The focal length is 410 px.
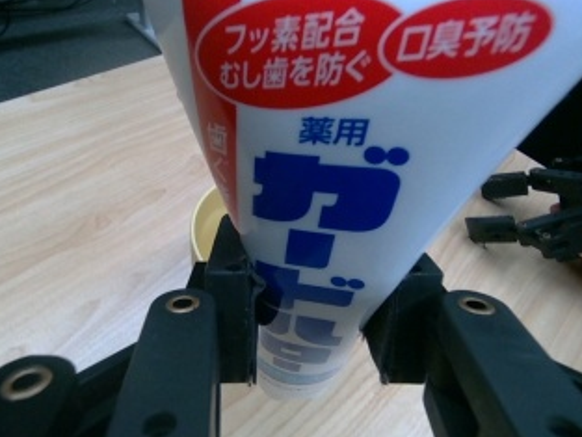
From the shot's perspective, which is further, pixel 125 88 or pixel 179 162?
pixel 125 88

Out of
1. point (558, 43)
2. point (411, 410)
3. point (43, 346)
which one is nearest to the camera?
point (558, 43)

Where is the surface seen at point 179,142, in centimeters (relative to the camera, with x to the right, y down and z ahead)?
(-10.6, -7.2, 37.7)

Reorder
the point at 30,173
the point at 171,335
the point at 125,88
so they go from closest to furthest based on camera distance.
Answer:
1. the point at 171,335
2. the point at 30,173
3. the point at 125,88

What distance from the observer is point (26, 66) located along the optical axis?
132.6 centimetres

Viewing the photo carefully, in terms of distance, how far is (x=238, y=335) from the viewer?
0.080 m

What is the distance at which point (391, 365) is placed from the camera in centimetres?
8.6

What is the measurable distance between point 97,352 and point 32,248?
0.315 ft

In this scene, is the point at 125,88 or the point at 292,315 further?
the point at 125,88

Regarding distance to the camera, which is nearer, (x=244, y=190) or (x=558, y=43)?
(x=558, y=43)

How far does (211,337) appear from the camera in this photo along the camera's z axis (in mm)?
63

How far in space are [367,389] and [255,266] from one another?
224mm

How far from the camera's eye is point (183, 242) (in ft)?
1.016

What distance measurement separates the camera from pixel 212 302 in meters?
0.072

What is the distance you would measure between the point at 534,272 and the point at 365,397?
207 millimetres

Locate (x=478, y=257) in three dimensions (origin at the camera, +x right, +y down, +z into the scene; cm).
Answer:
(16.5, 3.4, 36.5)

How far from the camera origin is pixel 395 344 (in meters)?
0.085

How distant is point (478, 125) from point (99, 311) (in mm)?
271

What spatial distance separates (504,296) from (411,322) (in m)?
0.305

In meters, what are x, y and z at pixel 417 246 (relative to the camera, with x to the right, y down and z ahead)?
(0.021, 0.005, 0.068)

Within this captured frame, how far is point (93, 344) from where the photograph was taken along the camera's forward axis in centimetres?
24.8

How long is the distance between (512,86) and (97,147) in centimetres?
36.7

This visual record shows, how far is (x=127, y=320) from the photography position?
26.3 centimetres
